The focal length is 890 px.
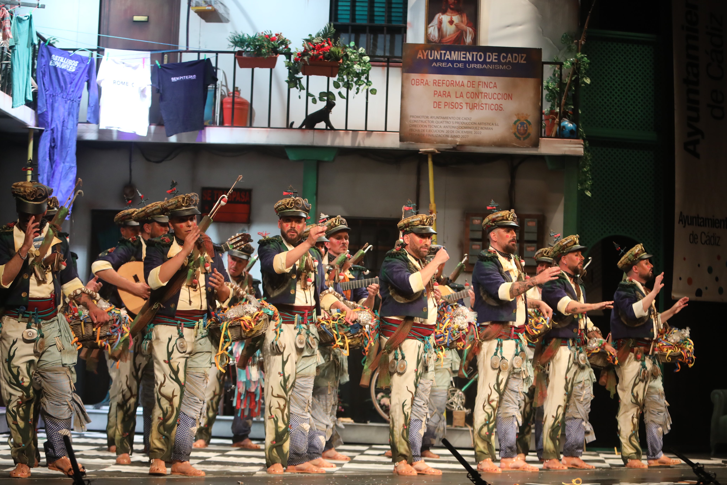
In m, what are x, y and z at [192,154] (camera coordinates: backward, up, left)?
(-11.99, 1.18, 2.31)

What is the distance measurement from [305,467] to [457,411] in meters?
3.51

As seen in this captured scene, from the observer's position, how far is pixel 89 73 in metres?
11.0

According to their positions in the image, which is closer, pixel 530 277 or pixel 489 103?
pixel 530 277

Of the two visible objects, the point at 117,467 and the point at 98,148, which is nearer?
the point at 117,467

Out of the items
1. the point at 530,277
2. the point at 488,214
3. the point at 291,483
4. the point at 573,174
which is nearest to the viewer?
the point at 291,483

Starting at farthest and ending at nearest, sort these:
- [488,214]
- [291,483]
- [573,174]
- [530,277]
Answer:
1. [573,174]
2. [488,214]
3. [530,277]
4. [291,483]

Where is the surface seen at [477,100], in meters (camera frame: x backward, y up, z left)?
(-11.16, 1.78, -1.44)

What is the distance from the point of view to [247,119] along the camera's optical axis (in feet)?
39.0

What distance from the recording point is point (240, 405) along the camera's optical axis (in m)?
8.99

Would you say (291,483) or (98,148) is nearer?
(291,483)

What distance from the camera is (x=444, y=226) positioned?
12.0m

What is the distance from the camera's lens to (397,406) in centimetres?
687

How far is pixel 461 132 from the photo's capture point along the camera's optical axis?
11.1 metres

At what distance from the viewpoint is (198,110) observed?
11.0m

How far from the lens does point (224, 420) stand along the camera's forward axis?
32.1 feet

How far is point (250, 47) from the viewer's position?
439 inches

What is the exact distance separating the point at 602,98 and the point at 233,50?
194 inches

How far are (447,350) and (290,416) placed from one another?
243 cm

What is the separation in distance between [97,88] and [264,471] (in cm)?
631

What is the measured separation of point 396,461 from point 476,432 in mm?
830

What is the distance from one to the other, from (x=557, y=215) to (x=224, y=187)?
4.48 meters

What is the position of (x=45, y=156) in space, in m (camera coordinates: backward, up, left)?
(-10.58, 1.02, 3.78)
